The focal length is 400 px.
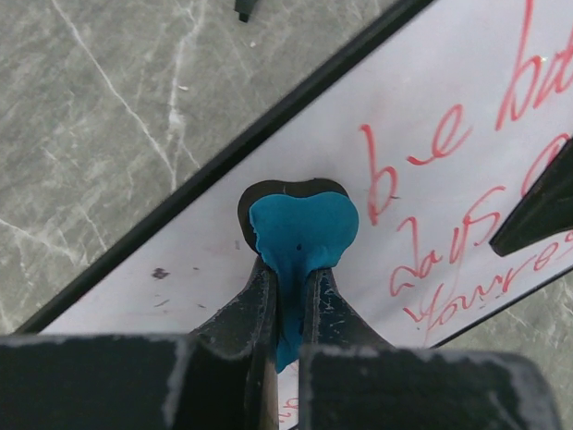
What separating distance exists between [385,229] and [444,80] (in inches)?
2.35

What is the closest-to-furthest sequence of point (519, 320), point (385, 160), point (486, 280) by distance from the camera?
point (385, 160), point (486, 280), point (519, 320)

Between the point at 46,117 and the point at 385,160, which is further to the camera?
the point at 46,117

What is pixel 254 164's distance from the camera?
0.416ft

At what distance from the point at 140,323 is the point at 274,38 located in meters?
0.310

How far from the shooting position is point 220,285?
158 mm

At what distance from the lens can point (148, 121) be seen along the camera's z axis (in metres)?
0.361

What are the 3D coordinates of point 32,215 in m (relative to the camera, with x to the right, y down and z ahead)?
(-0.205, 0.000, 0.339)

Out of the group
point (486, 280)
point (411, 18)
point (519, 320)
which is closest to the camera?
point (411, 18)

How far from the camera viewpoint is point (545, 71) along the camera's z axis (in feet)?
0.406

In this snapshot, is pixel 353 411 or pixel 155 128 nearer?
pixel 353 411

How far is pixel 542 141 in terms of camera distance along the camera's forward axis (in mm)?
145

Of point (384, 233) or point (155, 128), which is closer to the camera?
point (384, 233)

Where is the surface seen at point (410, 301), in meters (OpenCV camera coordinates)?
(0.061, 0.043, 0.191)

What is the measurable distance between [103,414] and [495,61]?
132mm

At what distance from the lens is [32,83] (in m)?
0.365

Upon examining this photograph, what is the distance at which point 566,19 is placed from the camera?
0.371 ft

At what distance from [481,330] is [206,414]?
0.348m

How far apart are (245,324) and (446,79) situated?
3.64 inches

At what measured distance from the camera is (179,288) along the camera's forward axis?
15.5cm

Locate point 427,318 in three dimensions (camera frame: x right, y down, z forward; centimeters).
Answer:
(7.5, 5.5, 20.7)

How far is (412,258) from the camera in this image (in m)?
0.170

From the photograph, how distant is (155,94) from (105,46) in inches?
2.60
